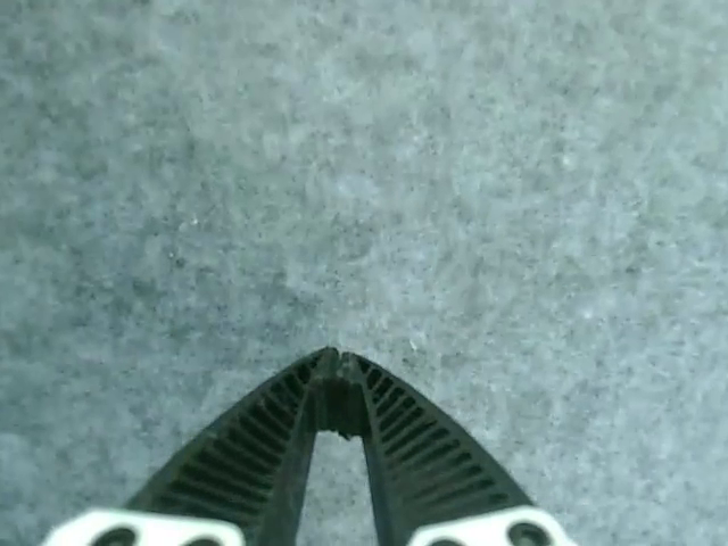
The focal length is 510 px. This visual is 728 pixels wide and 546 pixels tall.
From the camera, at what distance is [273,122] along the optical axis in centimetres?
13.9

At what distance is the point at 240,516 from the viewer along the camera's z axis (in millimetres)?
80

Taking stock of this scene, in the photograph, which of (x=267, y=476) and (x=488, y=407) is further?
(x=488, y=407)

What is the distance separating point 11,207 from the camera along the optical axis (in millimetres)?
130

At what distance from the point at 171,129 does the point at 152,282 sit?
41mm

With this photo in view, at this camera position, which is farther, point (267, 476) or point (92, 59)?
point (92, 59)

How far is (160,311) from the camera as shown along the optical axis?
0.431 feet

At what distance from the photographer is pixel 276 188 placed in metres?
0.138

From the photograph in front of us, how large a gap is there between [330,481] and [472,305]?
0.194ft

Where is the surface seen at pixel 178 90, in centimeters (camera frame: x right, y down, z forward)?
(-5.3, -4.9, 13.8)

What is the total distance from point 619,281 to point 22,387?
158mm

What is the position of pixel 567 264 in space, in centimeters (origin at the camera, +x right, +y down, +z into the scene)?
(5.3, -0.3, 14.4)

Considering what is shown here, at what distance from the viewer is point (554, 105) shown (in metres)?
0.147

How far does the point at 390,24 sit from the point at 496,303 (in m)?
0.084

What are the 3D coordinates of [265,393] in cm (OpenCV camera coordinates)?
(-2.3, 2.5, 10.6)

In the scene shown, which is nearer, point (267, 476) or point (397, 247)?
point (267, 476)

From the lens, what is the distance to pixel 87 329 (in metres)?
0.129

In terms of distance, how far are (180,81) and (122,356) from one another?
7.4cm

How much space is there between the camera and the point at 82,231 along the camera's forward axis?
5.16 inches

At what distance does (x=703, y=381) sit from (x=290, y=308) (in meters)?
0.116

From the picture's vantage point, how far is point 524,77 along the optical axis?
147 millimetres
